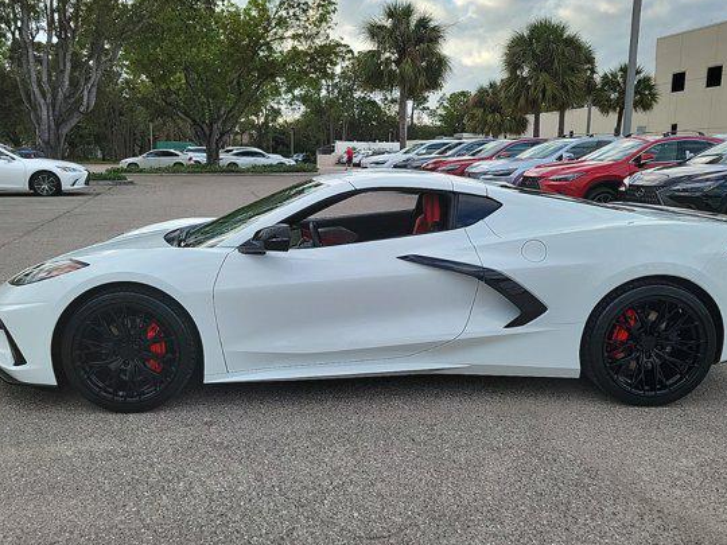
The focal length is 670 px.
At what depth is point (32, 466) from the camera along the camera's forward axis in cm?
310

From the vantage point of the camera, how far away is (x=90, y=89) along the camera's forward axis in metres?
24.4

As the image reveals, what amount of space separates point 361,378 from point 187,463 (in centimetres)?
134

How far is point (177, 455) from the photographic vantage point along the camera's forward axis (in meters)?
3.21

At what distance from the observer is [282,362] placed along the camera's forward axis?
367 centimetres

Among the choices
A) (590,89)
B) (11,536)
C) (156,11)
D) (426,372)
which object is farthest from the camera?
(590,89)

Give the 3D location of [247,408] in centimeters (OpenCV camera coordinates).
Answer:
(-65, 76, 374)

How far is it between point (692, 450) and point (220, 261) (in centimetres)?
260

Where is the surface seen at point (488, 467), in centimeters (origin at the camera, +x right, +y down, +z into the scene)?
(58, 90, 309)

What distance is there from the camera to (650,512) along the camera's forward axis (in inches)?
108

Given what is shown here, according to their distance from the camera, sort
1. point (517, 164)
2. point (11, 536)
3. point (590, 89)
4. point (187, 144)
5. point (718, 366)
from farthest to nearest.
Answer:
point (187, 144), point (590, 89), point (517, 164), point (718, 366), point (11, 536)

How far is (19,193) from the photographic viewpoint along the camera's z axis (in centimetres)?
1773

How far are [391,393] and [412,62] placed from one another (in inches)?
1341

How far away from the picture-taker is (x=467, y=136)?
46.6 m

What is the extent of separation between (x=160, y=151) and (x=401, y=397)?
38.2 meters

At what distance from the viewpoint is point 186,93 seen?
101 ft

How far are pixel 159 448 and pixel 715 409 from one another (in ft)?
9.98

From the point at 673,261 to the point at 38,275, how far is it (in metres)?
3.55

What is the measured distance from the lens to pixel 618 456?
320cm

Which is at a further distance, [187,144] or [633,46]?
[187,144]

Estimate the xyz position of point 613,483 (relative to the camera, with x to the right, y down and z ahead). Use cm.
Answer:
(111, 94, 295)

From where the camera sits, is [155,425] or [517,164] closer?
[155,425]

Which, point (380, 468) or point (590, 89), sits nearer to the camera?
point (380, 468)
